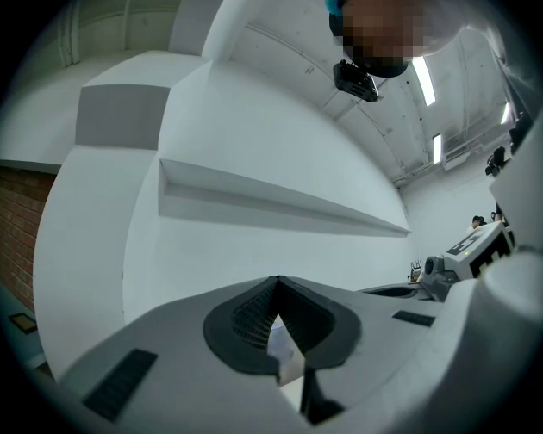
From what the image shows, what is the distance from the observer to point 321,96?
128.6 centimetres

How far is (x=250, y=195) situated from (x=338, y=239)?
0.70 meters

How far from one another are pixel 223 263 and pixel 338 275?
728mm

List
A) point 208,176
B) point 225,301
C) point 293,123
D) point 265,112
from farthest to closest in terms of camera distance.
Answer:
1. point 293,123
2. point 265,112
3. point 208,176
4. point 225,301

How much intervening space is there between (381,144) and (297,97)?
1989 mm

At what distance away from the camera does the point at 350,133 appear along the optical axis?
5.843 ft

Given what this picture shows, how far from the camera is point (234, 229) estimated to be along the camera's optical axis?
0.55m

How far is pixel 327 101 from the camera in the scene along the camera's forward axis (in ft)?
4.34

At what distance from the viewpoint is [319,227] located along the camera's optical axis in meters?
0.82

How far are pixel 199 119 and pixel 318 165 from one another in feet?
2.31

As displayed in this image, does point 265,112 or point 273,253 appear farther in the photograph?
point 265,112

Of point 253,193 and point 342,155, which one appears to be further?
point 342,155

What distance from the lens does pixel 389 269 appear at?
1292mm

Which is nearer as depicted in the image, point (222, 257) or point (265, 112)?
point (222, 257)

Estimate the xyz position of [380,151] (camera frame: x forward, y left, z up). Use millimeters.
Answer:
(2062, -2282, 1359)

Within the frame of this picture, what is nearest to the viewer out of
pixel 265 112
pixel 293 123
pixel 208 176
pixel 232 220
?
pixel 208 176

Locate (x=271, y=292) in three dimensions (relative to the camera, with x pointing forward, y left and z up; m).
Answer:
(0.096, 0.001, -0.060)

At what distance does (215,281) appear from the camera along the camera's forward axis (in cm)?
45.0

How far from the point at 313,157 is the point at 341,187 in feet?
0.97

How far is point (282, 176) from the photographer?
56.5 cm

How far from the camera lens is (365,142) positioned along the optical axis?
6.299 feet

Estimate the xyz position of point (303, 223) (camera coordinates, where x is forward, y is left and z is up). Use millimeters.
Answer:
(766, -194, -39)

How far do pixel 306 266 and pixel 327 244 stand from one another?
0.24 metres
